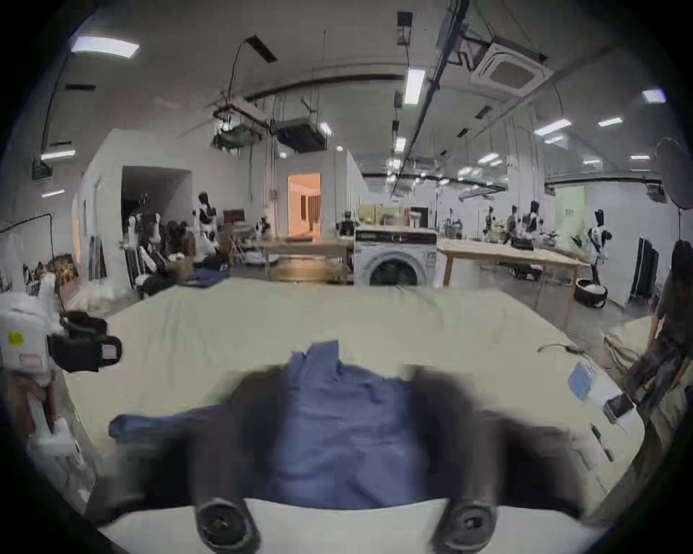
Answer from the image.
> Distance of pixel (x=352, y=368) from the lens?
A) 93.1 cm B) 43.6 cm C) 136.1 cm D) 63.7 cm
B
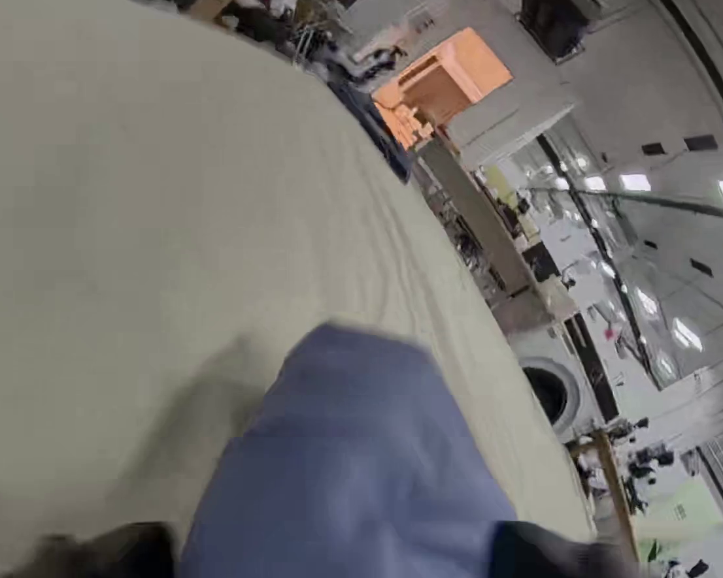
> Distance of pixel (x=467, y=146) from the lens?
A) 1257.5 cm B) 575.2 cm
B
